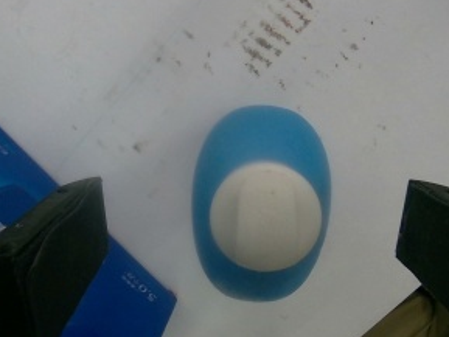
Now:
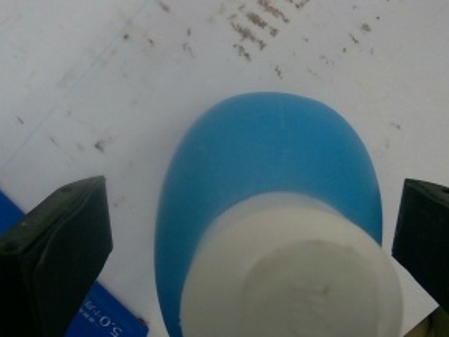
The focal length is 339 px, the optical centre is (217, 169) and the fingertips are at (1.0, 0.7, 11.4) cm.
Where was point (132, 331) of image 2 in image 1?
[164, 299]
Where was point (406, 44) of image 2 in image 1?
[388, 59]
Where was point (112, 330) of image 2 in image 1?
[148, 295]
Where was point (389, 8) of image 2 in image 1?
[373, 30]
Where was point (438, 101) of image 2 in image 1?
[418, 106]
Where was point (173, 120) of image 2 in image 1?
[196, 125]
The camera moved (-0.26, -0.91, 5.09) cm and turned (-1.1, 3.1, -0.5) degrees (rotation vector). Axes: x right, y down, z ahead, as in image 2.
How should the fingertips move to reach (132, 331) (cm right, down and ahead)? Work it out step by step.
In image 1: (164, 299)
Lens distortion: small
Corrected for the turn = (164, 299) rotated by (1.1, -3.1, 0.5) degrees = (144, 292)
Disparity in y = 292 − 331 = -39 px
Pixels from centre = 292 − 169 = 123 px
Depth = (focal length × move down − pixels from centre × move ahead) / disparity = (339 × (-0.91) − 123 × 5.09) / (-39) = (-308.49 − 626.07) / (-39) = -934.56 / (-39) = 24.0 cm
Right of the camera = (x − centre x) × depth / focal length = (132 − 217) × 24.0 / 339 = -6.0 cm
Down from the camera = (y − centre y) × depth / focal length = (331 − 169) × 24.0 / 339 = 11.5 cm
Offset = (right, down, depth) − fingertips = (-6.0, 11.5, 24.0) − (1.0, 0.7, 11.4) = (-7.0, 10.8, 12.6) cm
Between the fingers? no
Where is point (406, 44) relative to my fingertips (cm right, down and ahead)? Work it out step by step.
In image 1: (388, 59)
Lens distortion: small
Corrected for the turn = (388, 59) rotated by (1.1, -3.1, 0.5) degrees = (368, 56)
Disparity in x = 368 − 406 = -38 px
Pixels from centre = 368 − 217 = 151 px
Depth = (focal length × move right − pixels from centre × move ahead) / disparity = (339 × (-0.26) − 151 × 5.09) / (-38) = (-88.14 − 768.59) / (-38) = -856.73 / (-38) = 22.5 cm
Right of the camera ≈ 12.6 cm
Down from the camera ≈ -8.5 cm
Offset = (right, down, depth) − fingertips = (12.6, -8.5, 22.5) − (1.0, 0.7, 11.4) = (11.6, -9.2, 11.1) cm
Between the fingers? no
